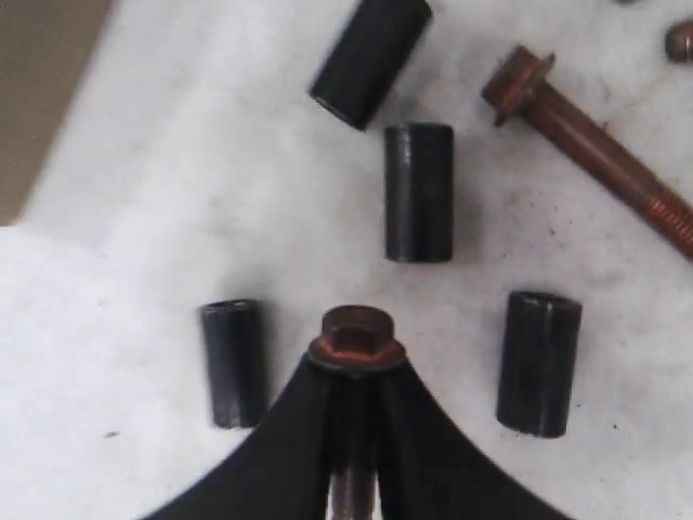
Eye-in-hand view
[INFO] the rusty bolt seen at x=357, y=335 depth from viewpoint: 4 inches
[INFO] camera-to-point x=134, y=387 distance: 7 inches
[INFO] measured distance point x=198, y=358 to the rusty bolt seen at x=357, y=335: 4 inches
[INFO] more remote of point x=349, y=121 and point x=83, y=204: point x=83, y=204
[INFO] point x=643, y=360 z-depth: 6 inches
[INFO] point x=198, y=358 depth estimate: 7 inches
